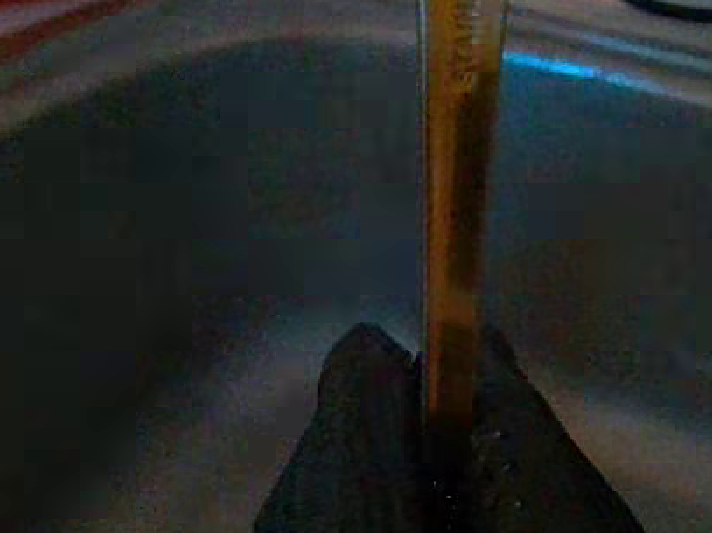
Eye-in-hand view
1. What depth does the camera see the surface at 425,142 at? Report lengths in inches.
The depth is 2.6 in.
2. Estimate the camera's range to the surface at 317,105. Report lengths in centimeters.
Approximately 28.4 cm.
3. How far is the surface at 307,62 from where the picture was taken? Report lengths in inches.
That's 11.0 in.
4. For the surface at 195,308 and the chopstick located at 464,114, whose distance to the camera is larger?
The surface at 195,308, by depth.
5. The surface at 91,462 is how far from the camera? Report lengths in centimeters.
It's 26.6 cm away.
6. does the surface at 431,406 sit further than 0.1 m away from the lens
nope
